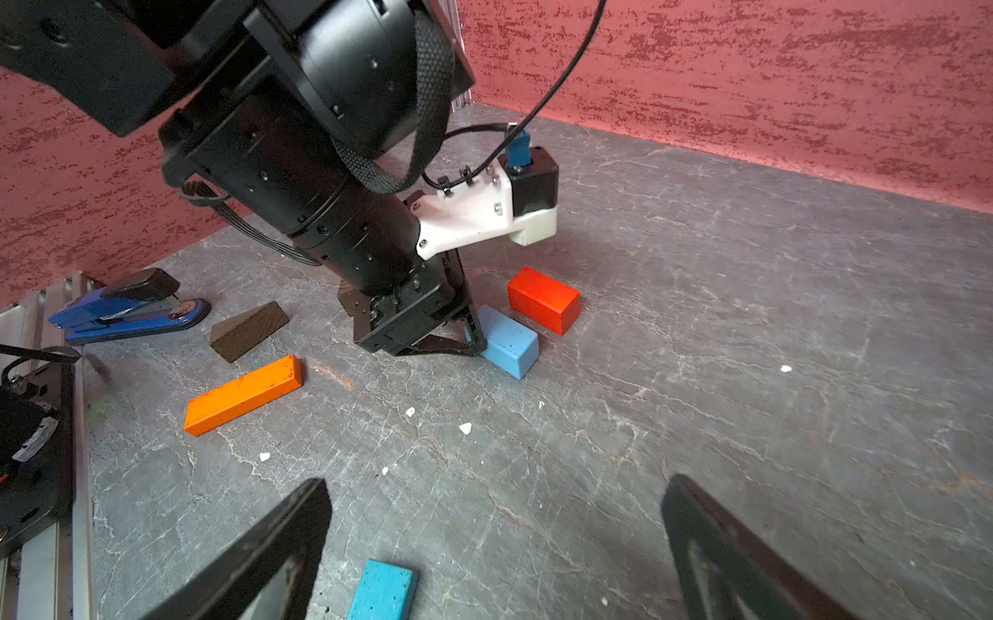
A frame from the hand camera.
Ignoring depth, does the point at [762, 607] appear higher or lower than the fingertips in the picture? lower
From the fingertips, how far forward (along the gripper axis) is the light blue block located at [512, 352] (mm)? 163 mm
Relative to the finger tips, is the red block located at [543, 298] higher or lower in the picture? higher
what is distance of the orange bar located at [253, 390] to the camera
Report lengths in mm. 297 mm
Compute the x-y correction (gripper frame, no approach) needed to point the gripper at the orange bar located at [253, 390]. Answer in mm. left by 205 mm, then down by 107 mm
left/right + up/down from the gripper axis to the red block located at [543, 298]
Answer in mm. right by 43 mm, then down by 42 mm
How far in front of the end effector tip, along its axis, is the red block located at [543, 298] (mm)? 208 mm
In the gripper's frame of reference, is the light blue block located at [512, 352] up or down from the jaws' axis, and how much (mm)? down by 64 mm
